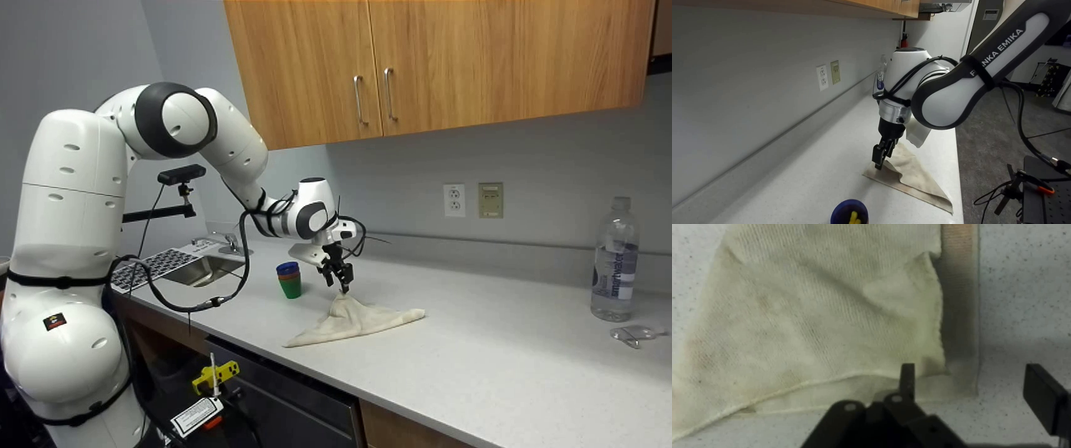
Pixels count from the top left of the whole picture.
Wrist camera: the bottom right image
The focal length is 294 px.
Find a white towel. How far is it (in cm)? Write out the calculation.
Pixel: (817, 316)
Opposite edges: (690, 322), (942, 313)
Size in the image = sqrt((942 - 690)^2 + (322 - 313)^2) = 252 px
Physical size: about 17.8 cm
Depth = focal length * physical size / size in the image = 294 * 17.8 / 252 = 20.8 cm
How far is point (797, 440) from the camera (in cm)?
25.7
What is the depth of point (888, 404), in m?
0.119
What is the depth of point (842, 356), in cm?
22.5
